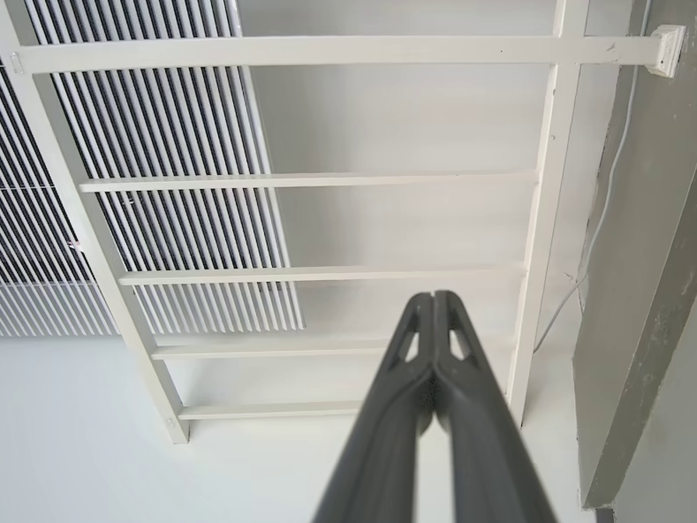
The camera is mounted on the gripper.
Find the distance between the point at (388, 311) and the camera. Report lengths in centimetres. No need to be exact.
117 centimetres.
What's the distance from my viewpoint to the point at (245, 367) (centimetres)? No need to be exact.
115 centimetres.
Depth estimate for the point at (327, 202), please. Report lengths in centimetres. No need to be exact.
107 centimetres.
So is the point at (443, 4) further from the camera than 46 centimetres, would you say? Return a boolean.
True
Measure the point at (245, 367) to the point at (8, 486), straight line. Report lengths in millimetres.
668 millimetres.
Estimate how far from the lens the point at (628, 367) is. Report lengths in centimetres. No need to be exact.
75 centimetres.
